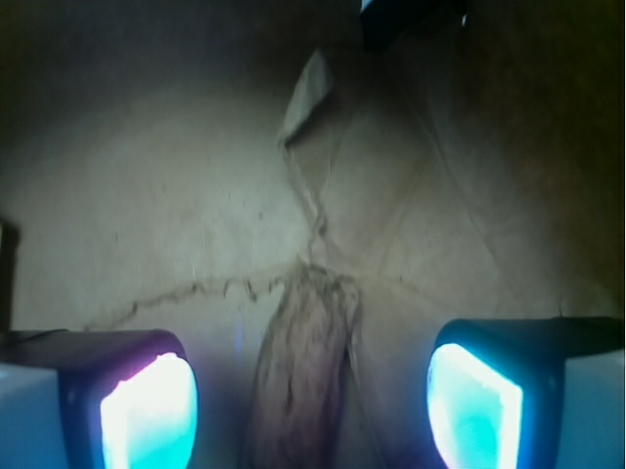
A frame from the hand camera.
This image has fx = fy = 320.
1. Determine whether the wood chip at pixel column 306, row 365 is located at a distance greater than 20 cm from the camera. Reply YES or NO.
NO.
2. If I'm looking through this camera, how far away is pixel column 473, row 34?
Around 9.0 cm.
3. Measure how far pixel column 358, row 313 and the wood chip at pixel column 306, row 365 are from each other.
Around 2.3 cm.
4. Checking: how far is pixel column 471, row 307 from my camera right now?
Around 9.6 cm.
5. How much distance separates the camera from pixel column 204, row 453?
Around 8.6 cm.
